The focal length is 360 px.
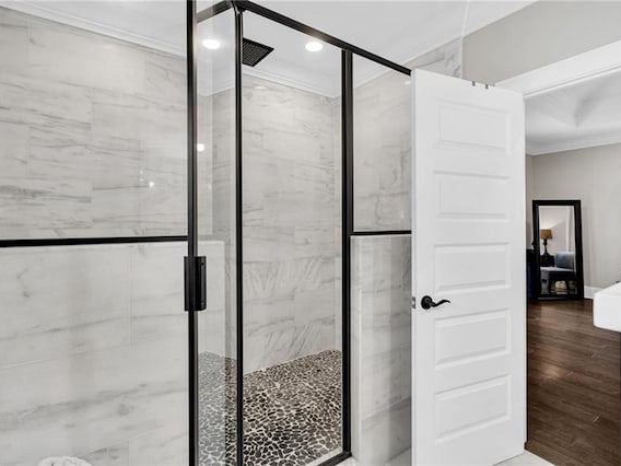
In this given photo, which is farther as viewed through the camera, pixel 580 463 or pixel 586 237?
pixel 586 237

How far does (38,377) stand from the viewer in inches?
45.6

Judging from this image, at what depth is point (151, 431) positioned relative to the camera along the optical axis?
1426 mm

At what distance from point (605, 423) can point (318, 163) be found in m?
2.60

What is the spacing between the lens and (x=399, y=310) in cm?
200

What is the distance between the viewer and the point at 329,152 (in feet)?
9.81

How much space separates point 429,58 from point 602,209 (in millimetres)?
4830

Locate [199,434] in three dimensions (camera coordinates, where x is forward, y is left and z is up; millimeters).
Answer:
(1016, 310, -565)

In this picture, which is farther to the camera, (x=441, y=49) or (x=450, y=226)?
(x=441, y=49)

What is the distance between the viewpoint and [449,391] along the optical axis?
5.69 ft

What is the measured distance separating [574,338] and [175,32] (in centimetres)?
462

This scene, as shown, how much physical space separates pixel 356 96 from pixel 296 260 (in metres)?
1.41

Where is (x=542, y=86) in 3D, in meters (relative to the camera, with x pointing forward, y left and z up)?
(1.90, -1.22, 0.77)

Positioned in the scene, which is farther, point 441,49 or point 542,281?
point 542,281

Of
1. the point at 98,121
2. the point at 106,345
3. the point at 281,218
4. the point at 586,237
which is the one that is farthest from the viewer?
the point at 586,237

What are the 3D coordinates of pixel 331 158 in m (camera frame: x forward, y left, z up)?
(2.98, -0.18, 0.62)

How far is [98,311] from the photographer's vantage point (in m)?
1.26

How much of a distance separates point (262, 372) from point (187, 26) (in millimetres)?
2382

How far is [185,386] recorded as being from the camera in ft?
4.93

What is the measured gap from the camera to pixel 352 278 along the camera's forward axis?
73.3 inches

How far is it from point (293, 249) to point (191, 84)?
82.0 inches

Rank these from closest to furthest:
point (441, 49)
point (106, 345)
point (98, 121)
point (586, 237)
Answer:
1. point (98, 121)
2. point (106, 345)
3. point (441, 49)
4. point (586, 237)

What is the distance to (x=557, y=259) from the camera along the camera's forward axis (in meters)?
5.78
